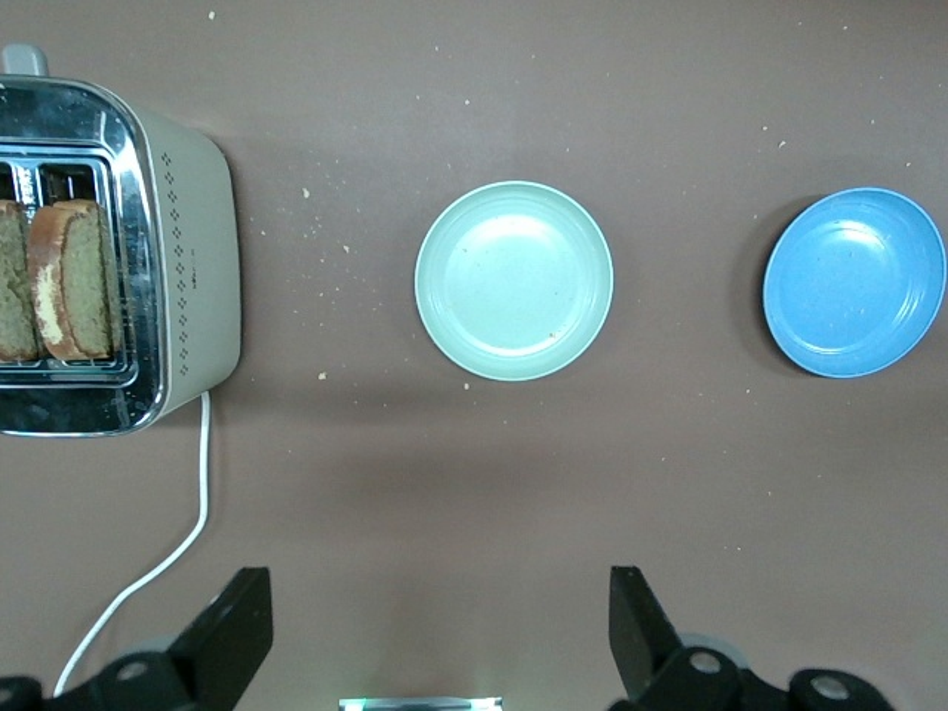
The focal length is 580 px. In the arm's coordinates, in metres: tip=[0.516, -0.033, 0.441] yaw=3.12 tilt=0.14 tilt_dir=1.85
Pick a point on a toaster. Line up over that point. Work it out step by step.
Toaster: at (74, 141)
Where the gripper would land: (450, 329)
Gap right in the picture: about -0.244 m
Gap up in the picture: about 0.162 m
Picture right, in the arm's axes = (cos(yaw), sin(yaw)) = (cos(3.12), sin(3.12)) = (-1.000, 0.022)
Picture up, in the arm's axes = (-sin(yaw), cos(yaw)) = (-0.022, -1.000)
Move = gap right * picture right + gap up * picture up = -0.244 * (-1.000, 0.022) + 0.162 * (-0.022, -1.000) = (0.240, -0.167) m
Goal = tip + move = (0.516, -0.033) + (0.240, -0.167) = (0.756, -0.200) m
Distance to move = sqrt(0.240^2 + (-0.167)^2) = 0.292 m
Lined up before moving (within 0.02 m)? 0.292 >= 0.02, so no
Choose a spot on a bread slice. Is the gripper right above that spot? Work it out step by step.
Bread slice: at (18, 326)
Where the gripper would land: (450, 329)
Gap right in the picture: about -0.293 m
Gap up in the picture: about 0.042 m
Picture right, in the arm's axes = (cos(yaw), sin(yaw)) = (cos(3.12), sin(3.12)) = (-1.000, 0.022)
Picture up, in the arm's axes = (-sin(yaw), cos(yaw)) = (-0.022, -1.000)
Move = gap right * picture right + gap up * picture up = -0.293 * (-1.000, 0.022) + 0.042 * (-0.022, -1.000) = (0.292, -0.048) m
Goal = tip + move = (0.516, -0.033) + (0.292, -0.048) = (0.808, -0.081) m
Distance to move = sqrt(0.292^2 + (-0.048)^2) = 0.296 m
Lined up (within 0.02 m)? 0.296 >= 0.02, so no
